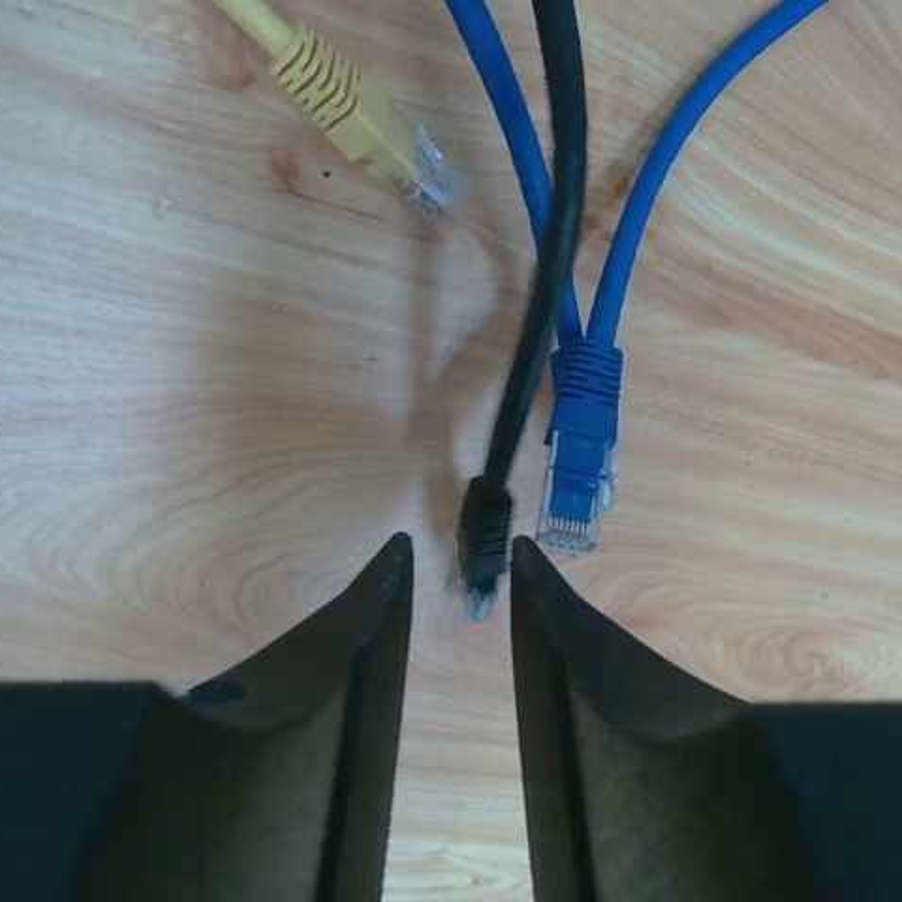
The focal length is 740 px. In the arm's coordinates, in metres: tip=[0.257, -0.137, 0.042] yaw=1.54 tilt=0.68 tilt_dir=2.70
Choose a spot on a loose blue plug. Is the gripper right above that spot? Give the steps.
Loose blue plug: at (581, 470)
Where the gripper would land: (418, 507)
Gap right in the picture ≈ 0.025 m
Gap up in the picture ≈ 0.017 m
Picture right, in the arm's axes = (cos(yaw), sin(yaw)) = (cos(1.54), sin(1.54)) = (0.031, 1.000)
Picture up, in the arm's axes = (-sin(yaw), cos(yaw)) = (-1.000, 0.031)
Move = gap right × picture right + gap up × picture up = 0.025 × (0.031, 1.000) + 0.017 × (-1.000, 0.031) = (-0.016, 0.026) m
Target = tip + move = (0.257, -0.137) + (-0.016, 0.026) = (0.241, -0.111) m
Length of the move = √((-0.016)² + 0.026²) = 0.031 m
Lined up (within 0.02 m)? 0.031 ≥ 0.02, so no
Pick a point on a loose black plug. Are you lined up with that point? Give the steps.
Loose black plug: at (485, 545)
Where the gripper would land: (418, 507)
Gap right in the picture ≈ 0.013 m
Gap up in the picture ≈ -0.008 m
Picture right, in the arm's axes = (cos(yaw), sin(yaw)) = (cos(1.54), sin(1.54)) = (0.031, 1.000)
Picture up, in the arm's axes = (-sin(yaw), cos(yaw)) = (-1.000, 0.031)
Move = gap right × picture right + gap up × picture up = 0.013 × (0.031, 1.000) + (-0.008) × (-1.000, 0.031) = (0.008, 0.013) m
Target = tip + move = (0.257, -0.137) + (0.008, 0.013) = (0.265, -0.124) m
Length of the move = √(0.008² + 0.013²) = 0.015 m
Lined up (within 0.02 m)? 0.015 < 0.02, so yes
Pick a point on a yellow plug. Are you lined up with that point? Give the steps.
Yellow plug: at (357, 113)
Where the gripper would land: (418, 507)
Gap right in the picture ≈ -0.017 m
Gap up in the picture ≈ 0.085 m
Picture right, in the arm's axes = (cos(yaw), sin(yaw)) = (cos(1.54), sin(1.54)) = (0.031, 1.000)
Picture up, in the arm's axes = (-sin(yaw), cos(yaw)) = (-1.000, 0.031)
Move = gap right × picture right + gap up × picture up = -0.017 × (0.031, 1.000) + 0.085 × (-1.000, 0.031) = (-0.086, -0.014) m
Target = tip + move = (0.257, -0.137) + (-0.086, -0.014) = (0.171, -0.151) m
Length of the move = √((-0.086)² + (-0.014)²) = 0.087 m
Lined up (within 0.02 m)? 0.087 ≥ 0.02, so no
